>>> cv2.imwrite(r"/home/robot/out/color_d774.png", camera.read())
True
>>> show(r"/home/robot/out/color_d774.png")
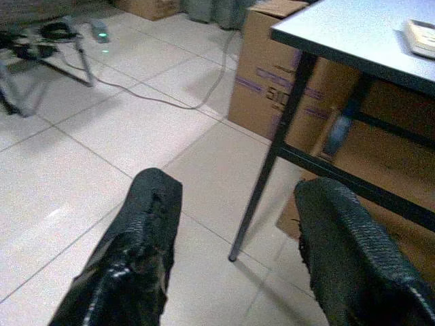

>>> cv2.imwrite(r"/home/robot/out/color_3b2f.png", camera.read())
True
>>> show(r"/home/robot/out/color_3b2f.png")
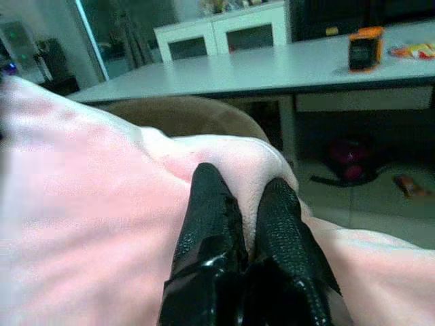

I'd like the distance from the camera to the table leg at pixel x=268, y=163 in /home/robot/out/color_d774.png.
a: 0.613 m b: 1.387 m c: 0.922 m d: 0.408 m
a

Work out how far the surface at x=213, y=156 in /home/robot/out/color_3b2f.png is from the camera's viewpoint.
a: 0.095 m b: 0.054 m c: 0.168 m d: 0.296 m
a

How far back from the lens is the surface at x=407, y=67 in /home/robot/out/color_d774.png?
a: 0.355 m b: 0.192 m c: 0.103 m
a

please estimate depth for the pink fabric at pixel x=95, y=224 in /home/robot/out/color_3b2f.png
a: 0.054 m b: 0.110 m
b

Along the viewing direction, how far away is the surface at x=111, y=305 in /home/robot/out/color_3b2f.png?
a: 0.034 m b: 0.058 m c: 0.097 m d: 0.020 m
c

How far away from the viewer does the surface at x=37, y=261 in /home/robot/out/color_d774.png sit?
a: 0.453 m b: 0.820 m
b

